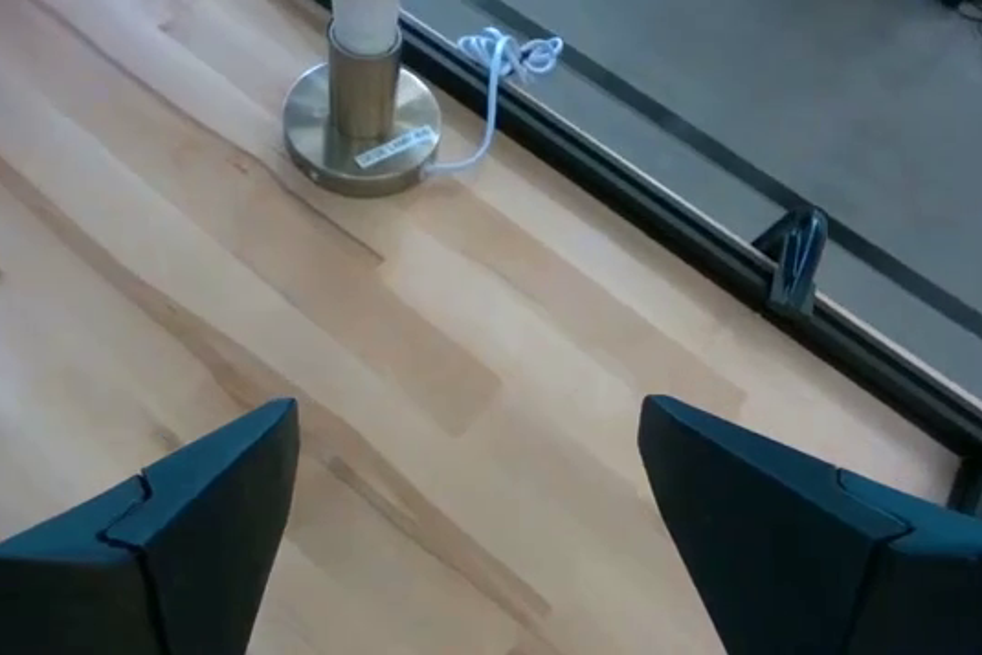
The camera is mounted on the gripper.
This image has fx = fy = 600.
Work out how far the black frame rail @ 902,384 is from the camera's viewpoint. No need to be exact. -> 33 cm
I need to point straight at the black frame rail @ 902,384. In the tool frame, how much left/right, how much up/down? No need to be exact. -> 26 cm to the right, 9 cm down
